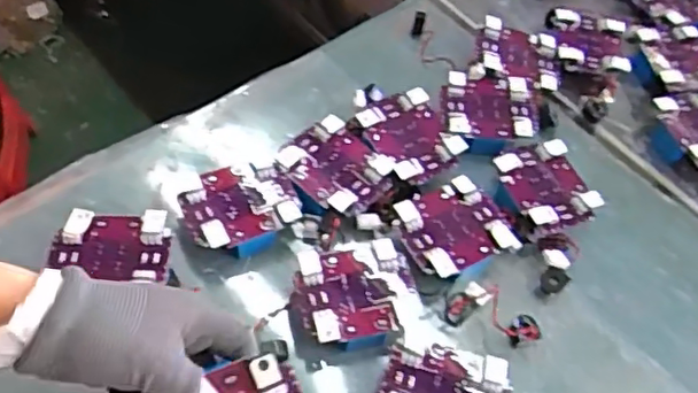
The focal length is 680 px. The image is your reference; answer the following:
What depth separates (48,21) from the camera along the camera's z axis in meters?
1.727

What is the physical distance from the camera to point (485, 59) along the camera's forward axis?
742 mm

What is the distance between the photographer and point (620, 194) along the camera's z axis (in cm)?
70.8

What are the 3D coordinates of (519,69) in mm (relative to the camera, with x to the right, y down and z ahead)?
(185, -137, 741)

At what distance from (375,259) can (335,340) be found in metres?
0.082

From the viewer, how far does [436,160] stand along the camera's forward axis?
0.670 meters

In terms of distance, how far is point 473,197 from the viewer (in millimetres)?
647

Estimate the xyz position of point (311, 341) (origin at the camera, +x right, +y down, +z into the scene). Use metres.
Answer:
(-0.031, 0.120, 0.567)

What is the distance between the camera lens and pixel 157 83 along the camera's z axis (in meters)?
1.854

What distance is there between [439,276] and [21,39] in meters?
1.472

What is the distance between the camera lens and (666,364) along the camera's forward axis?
603mm

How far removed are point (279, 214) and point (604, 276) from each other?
316 millimetres

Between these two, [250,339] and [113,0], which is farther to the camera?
[113,0]

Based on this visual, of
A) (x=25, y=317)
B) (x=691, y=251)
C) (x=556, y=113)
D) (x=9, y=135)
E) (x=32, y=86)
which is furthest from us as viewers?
(x=32, y=86)

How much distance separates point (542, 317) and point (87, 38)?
1.601 meters

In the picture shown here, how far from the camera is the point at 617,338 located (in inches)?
24.37

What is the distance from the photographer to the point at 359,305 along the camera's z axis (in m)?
0.579

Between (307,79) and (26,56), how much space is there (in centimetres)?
123.8

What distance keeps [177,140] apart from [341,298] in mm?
237

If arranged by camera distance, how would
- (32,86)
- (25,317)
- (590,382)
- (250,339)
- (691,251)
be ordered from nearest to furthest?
(25,317), (250,339), (590,382), (691,251), (32,86)

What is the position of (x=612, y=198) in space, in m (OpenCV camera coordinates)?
(0.271, 0.002, 0.705)

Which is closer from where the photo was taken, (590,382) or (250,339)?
(250,339)

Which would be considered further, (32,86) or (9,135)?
(32,86)
